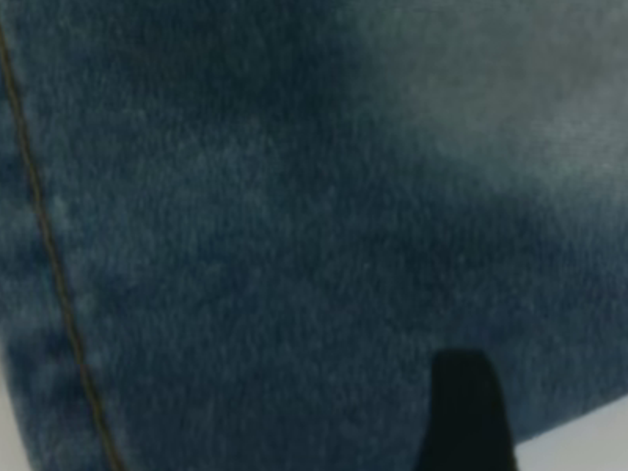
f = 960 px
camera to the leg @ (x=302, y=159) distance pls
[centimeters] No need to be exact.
18 centimeters
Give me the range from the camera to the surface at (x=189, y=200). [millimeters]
174 millimeters
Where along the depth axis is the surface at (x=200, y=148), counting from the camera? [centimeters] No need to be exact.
18 centimeters
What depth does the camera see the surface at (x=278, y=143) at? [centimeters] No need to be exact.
18 centimeters
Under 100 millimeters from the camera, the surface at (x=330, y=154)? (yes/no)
no
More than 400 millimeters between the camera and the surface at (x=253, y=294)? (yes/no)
no
